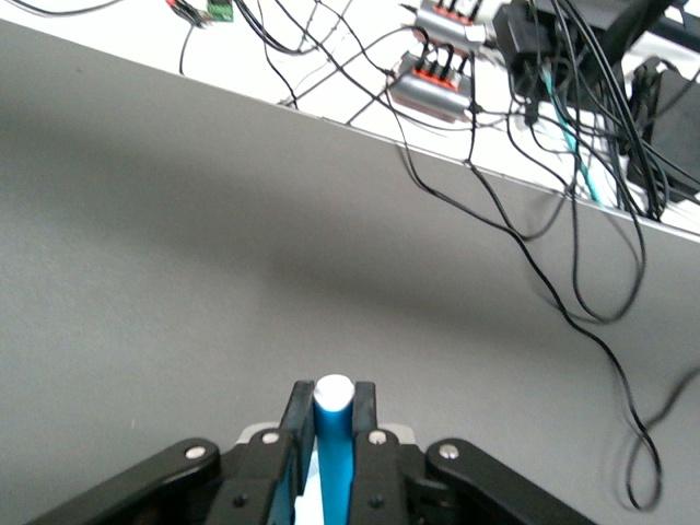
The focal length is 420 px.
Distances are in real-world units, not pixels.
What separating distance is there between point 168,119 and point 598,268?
0.500 metres

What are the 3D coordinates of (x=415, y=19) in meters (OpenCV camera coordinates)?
(0.078, -0.308, 0.527)

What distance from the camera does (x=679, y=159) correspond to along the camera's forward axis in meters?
0.525

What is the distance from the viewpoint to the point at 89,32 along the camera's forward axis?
1.512 feet

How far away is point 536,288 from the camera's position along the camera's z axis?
45.7 centimetres

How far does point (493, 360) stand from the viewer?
1.382ft

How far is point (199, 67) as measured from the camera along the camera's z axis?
0.472m

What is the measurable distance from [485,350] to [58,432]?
0.379 metres

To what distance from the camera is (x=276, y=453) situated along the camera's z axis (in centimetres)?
11.2

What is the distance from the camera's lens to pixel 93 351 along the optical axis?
1.165ft

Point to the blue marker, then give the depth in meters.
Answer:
(333, 438), 0.148 meters

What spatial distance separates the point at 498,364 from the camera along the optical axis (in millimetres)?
420

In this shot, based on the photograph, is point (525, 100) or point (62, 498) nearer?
point (62, 498)

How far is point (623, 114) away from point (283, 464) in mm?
555

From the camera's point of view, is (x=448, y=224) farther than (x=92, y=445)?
Yes

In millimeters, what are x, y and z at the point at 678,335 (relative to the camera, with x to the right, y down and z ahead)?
(368, 80, 473)

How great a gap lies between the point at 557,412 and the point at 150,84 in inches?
21.23

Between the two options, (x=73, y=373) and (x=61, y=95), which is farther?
(x=61, y=95)
